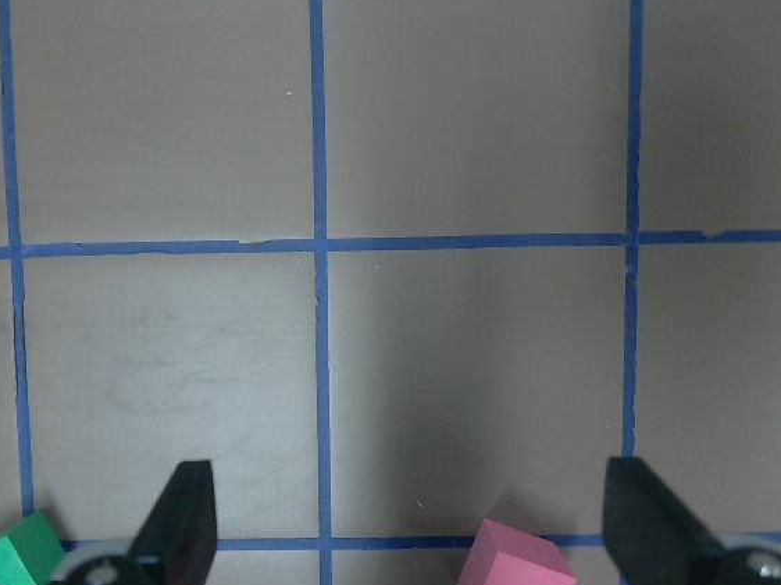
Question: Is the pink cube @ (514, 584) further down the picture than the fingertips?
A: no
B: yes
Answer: B: yes

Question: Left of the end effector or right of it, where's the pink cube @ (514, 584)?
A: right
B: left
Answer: A: right

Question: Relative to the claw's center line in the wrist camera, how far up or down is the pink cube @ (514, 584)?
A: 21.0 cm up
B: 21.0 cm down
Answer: B: 21.0 cm down

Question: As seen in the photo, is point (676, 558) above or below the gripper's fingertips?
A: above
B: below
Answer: B: below

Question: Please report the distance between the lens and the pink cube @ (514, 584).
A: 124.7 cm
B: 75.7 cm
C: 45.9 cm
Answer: C: 45.9 cm

